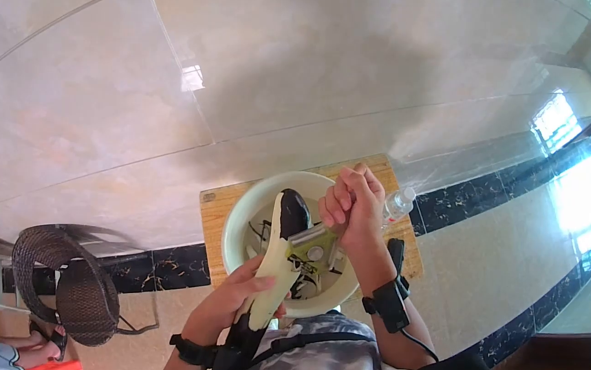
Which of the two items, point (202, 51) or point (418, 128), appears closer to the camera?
point (202, 51)

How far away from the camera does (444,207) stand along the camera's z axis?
167.6 cm

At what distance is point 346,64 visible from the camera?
45.4 centimetres

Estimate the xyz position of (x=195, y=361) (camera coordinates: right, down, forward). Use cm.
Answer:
(-14.9, 27.9, 35.8)

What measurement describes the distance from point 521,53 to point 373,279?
2.334ft

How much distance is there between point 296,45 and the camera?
1.289ft

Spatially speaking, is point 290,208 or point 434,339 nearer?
point 290,208

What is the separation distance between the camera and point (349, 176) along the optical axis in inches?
14.87

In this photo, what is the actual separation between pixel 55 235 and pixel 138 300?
703mm

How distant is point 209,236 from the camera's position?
77.2 cm

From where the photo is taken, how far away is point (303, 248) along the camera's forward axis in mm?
391

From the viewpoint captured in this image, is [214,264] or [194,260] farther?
[194,260]

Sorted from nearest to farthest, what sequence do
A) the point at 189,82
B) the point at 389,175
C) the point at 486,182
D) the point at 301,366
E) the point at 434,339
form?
the point at 301,366
the point at 189,82
the point at 389,175
the point at 434,339
the point at 486,182

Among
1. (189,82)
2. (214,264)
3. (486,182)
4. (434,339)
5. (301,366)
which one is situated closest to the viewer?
(301,366)

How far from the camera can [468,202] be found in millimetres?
1700

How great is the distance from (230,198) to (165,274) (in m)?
0.975

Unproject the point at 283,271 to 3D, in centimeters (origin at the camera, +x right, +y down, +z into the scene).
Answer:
(-1.6, 12.5, 39.8)

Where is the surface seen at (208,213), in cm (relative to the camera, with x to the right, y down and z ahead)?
(-25.5, 8.4, 80.2)

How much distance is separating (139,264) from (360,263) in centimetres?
150.8

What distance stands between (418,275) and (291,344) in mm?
478

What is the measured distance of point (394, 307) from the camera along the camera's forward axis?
0.331m

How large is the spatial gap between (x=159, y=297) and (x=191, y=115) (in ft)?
4.317

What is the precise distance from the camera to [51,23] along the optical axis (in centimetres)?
21.2
